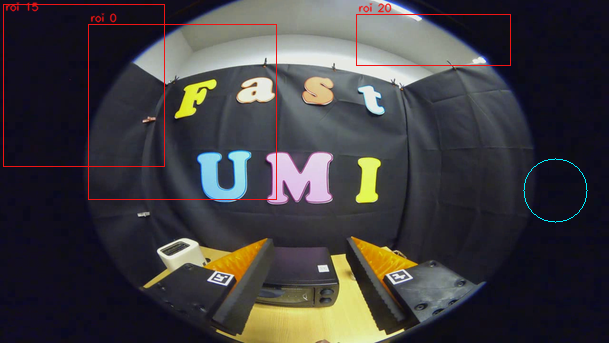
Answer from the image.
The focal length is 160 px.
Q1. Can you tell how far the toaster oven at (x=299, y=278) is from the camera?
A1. That's 333 millimeters.

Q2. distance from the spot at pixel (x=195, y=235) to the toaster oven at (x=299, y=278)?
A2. They're about 787 millimeters apart.

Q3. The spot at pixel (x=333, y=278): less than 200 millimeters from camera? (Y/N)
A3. N.

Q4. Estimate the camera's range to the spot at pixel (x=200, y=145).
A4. Depth: 738 millimeters.

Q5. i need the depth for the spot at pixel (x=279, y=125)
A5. Maybe 827 millimeters.

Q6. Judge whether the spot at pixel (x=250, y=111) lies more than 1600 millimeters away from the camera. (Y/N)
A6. N.

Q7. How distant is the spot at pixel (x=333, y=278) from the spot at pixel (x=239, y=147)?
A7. Around 816 millimeters, point to point.

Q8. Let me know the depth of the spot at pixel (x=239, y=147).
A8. The spot at pixel (x=239, y=147) sits about 787 millimeters away.

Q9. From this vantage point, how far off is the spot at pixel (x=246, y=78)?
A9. Roughly 778 millimeters.

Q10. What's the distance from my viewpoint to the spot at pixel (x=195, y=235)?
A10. Around 717 millimeters.

